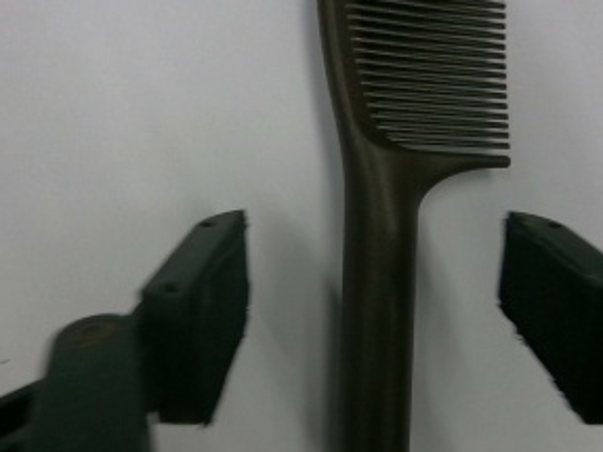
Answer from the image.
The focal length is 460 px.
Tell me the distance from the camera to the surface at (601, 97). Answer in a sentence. The surface at (601, 97) has a depth from the camera of 0.125m.
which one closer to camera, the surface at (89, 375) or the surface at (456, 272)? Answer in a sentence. The nearer to the camera, of the surface at (89, 375) and the surface at (456, 272), is the surface at (89, 375).
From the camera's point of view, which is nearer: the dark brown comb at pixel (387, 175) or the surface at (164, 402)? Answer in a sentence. Comparing the dark brown comb at pixel (387, 175) with the surface at (164, 402), the nearer to the camera is the surface at (164, 402).
